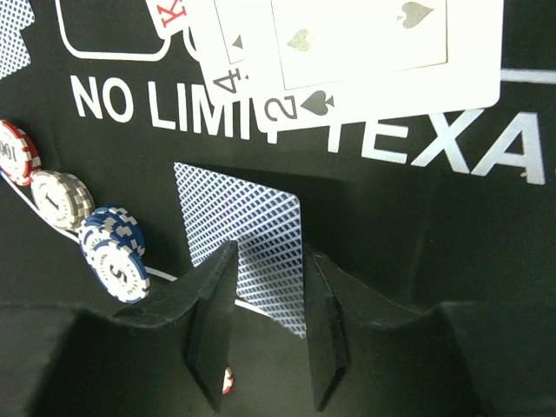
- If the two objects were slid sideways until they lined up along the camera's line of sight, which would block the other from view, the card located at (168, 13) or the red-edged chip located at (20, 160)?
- the card
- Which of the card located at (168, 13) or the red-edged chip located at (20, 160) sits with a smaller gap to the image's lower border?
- the red-edged chip
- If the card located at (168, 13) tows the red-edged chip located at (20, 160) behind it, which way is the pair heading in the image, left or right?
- right
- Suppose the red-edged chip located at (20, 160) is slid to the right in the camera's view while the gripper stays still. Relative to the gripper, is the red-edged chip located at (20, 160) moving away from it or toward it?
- toward it
